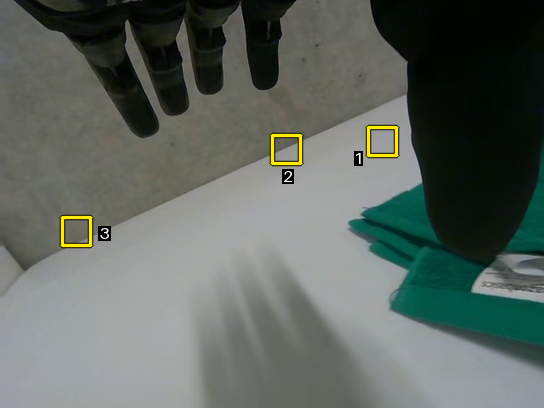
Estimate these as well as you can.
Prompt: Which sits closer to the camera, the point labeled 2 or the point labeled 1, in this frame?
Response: point labeled 1

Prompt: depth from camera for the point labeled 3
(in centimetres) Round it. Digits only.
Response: 65

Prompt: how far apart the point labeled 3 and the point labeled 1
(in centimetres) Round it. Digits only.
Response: 60

